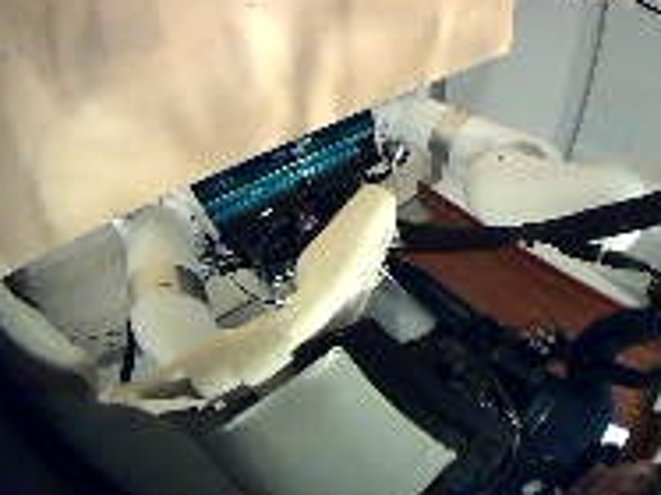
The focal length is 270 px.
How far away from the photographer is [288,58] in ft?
0.879

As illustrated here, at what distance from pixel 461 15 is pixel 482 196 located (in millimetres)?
347

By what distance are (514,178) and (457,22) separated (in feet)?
1.068

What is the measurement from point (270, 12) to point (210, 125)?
147 mm

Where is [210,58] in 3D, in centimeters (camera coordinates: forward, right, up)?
(23.6, -14.3, 17.5)

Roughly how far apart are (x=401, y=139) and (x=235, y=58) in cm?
30.6

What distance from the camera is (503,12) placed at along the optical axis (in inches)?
13.36

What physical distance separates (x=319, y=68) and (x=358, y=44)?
0.066m

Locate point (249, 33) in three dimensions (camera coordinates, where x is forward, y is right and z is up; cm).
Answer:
(23.0, -10.6, 20.9)

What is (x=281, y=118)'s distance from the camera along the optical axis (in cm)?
32.4

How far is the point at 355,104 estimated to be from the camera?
0.356 m

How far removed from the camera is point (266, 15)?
22.1 cm

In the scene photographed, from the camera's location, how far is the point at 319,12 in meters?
0.236

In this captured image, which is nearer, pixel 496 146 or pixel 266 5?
pixel 266 5

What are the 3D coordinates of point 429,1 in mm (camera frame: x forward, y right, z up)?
(268, 136, 363)

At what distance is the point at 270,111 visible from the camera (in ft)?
1.019

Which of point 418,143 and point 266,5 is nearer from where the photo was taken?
point 266,5

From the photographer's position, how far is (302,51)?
0.876 feet

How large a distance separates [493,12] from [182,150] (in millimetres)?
626

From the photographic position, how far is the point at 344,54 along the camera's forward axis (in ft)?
0.954
